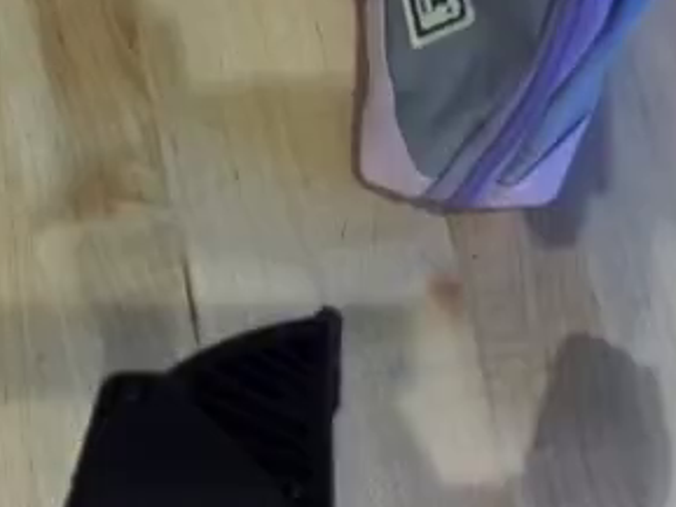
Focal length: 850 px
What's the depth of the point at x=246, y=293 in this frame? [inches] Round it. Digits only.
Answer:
11
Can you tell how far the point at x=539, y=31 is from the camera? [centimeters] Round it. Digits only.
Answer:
22
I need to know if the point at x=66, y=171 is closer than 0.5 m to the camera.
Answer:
yep
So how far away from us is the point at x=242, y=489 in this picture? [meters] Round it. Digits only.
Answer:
0.12
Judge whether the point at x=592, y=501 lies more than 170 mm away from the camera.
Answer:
yep
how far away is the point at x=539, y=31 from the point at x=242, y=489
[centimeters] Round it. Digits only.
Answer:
15
